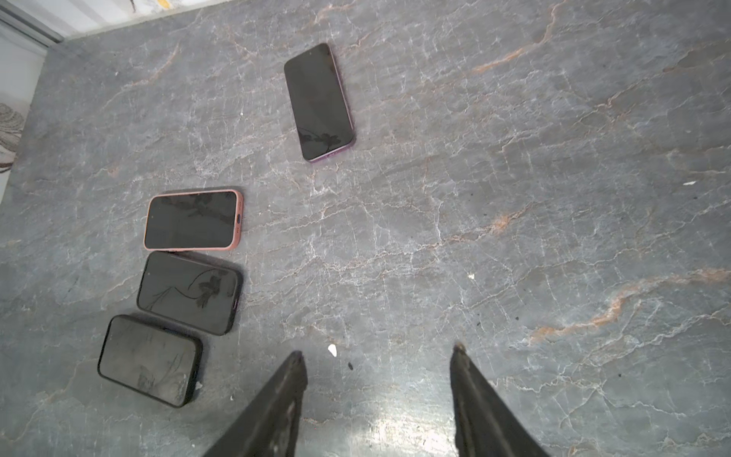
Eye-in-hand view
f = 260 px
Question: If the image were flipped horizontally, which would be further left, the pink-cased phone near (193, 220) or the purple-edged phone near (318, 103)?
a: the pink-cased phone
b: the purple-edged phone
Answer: b

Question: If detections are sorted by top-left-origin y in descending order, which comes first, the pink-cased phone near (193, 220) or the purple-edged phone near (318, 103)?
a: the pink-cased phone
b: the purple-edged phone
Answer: a

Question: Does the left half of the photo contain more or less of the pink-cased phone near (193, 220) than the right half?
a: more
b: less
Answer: a

